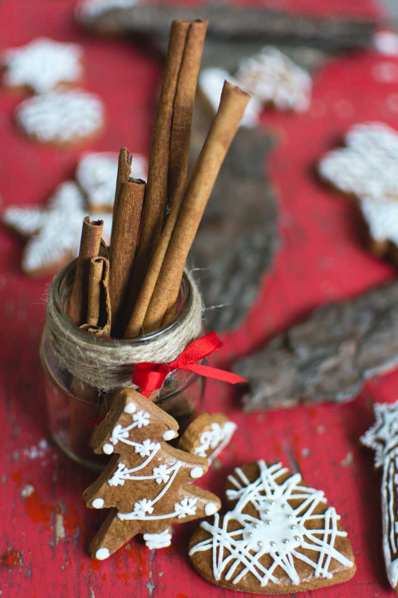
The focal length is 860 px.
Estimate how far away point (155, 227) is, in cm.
35.9
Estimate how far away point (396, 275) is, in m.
0.52
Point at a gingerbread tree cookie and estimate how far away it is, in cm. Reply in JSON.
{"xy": [144, 477], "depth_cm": 35.4}
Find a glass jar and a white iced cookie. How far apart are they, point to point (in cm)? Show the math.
Glass jar: at (93, 401), depth ≈ 36.6 cm
White iced cookie: at (272, 535), depth ≈ 36.7 cm
Difference across the image ≈ 9.5 cm
Depth difference = 36.7 - 36.6 = 0.1 cm
Total distance = √(difference across the image² + depth difference²) = √(9.5² + 0.1²) = 9.5 cm
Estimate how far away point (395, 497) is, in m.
0.38
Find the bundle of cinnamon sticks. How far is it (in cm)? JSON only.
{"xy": [155, 207], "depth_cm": 35.4}
